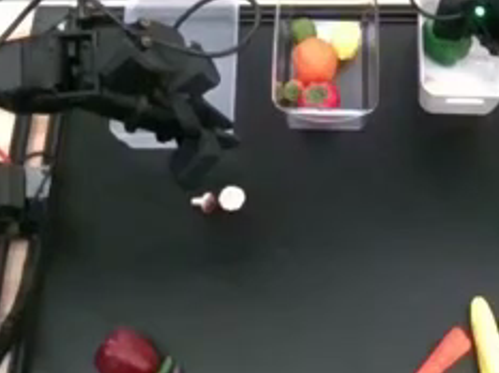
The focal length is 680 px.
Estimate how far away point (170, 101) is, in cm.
74.6
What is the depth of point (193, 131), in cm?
74.3
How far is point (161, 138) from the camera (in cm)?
78.0
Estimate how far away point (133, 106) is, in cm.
73.1
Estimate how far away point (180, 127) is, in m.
0.772
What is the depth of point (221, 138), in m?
0.811
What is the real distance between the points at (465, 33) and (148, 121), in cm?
49.7
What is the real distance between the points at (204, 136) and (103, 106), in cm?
11.0
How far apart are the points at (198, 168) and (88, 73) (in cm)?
15.1
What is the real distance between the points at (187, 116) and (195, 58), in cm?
6.6
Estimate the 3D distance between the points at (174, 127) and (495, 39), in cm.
45.3
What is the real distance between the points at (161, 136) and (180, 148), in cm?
4.4
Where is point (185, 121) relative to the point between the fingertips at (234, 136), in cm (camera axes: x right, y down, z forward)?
-4.7, -2.0, -8.1
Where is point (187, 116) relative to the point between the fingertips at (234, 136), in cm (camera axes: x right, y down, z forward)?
-4.4, -2.5, -8.8
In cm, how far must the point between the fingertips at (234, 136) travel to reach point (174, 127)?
10.3
